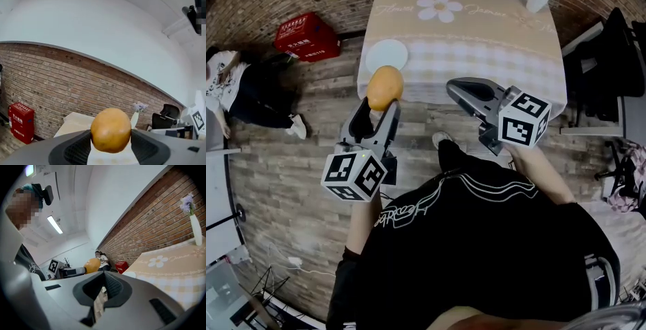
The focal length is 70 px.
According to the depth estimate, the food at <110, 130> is 92 mm from the camera.
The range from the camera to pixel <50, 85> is 860 mm.
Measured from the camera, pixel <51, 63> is 891 mm away.
